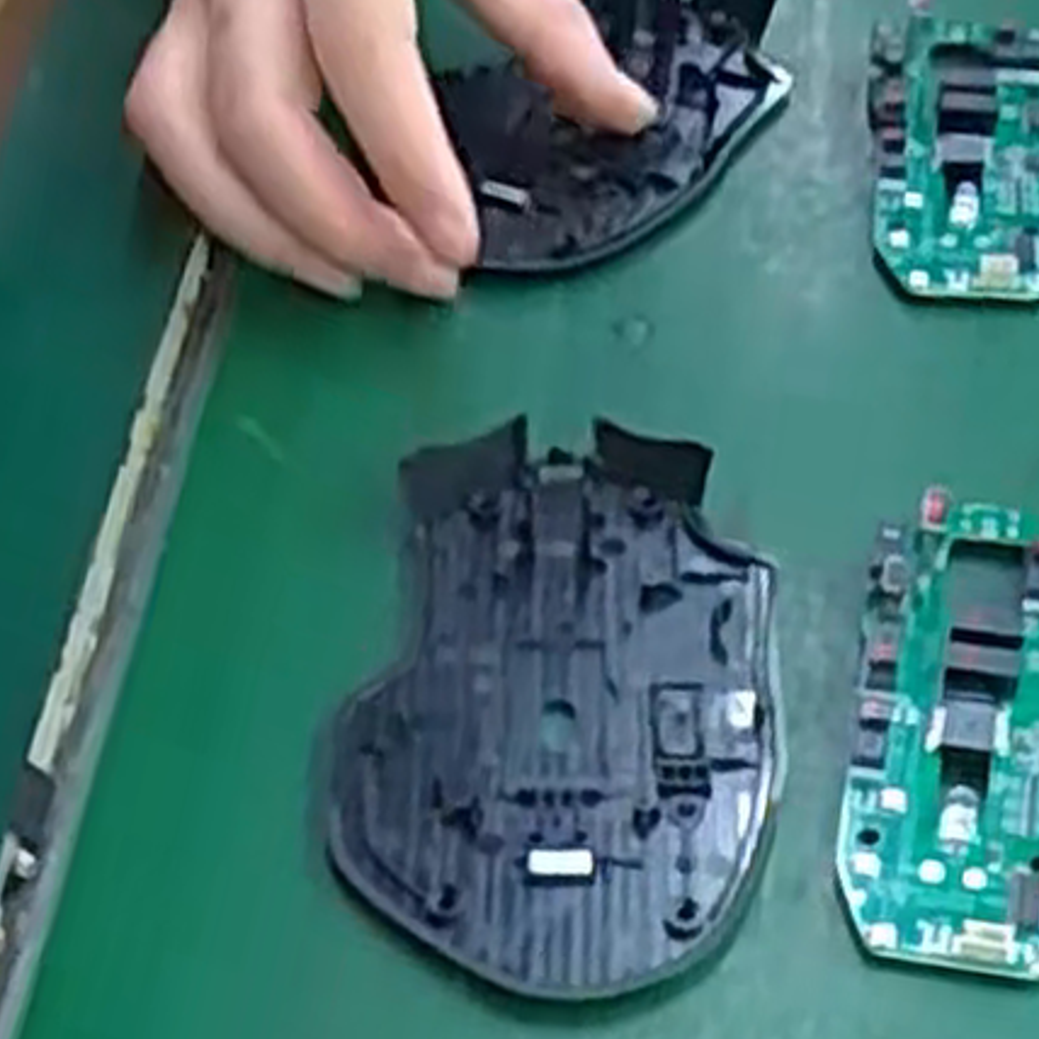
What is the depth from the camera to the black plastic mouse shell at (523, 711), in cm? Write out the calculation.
Edge pixels: (523, 416), (523, 1003)
True span across the line of sight: about 10.2 cm
Apparent span = 1003 - 416 = 587 px
Focal length: about 1860 px
Depth = focal length * true span / apparent span = 1860 * 10.2 / 587 = 32.3 cm
